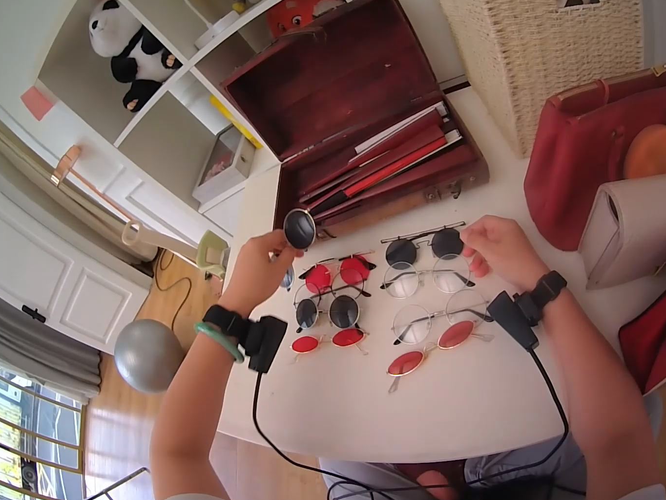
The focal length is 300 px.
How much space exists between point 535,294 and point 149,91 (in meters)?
0.85

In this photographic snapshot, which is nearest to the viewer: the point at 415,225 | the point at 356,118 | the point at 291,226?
the point at 291,226

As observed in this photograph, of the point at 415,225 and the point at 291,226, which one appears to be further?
the point at 415,225

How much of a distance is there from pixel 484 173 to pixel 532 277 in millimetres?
170

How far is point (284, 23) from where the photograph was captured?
55.3cm

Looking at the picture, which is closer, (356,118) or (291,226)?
(291,226)

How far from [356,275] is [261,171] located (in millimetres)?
440

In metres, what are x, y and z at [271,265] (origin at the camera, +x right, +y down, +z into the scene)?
(-0.072, 0.019, 0.349)

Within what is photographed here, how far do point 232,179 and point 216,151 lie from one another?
0.737ft

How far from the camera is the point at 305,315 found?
18.68 inches

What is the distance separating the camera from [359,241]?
1.551 ft

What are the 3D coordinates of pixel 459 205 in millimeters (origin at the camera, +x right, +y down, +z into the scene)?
(189, -65, 420)

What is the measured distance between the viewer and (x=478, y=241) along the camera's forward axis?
1.076 ft

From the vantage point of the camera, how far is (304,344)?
0.44 metres

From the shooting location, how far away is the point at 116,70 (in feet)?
1.69

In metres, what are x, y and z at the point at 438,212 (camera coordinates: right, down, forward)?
(0.158, -0.056, 0.430)

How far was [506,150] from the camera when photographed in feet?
1.39

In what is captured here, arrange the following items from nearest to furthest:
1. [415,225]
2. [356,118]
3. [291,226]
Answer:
[291,226] < [415,225] < [356,118]

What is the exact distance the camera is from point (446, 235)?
1.324ft

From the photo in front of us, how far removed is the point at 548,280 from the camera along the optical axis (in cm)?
24.9

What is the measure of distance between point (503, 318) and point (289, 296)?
1.079 ft

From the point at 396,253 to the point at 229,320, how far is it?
0.25 meters
